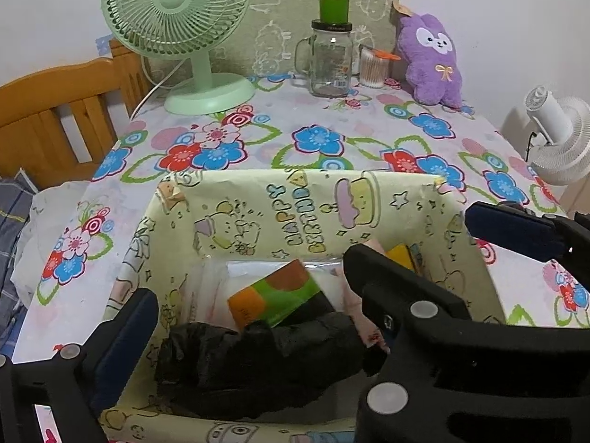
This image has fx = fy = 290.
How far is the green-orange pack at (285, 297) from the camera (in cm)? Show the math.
True size ≈ 5.4 cm
Edges: (233, 319), (317, 284)
Size in the image = √((317 − 233)² + (319 − 284)²) = 91 px
Depth = focal length × true size ÷ size in the image = 290 × 5.4 ÷ 91 = 17.2 cm
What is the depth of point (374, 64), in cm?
49.9
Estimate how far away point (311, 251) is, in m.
0.219
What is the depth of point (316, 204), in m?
0.191
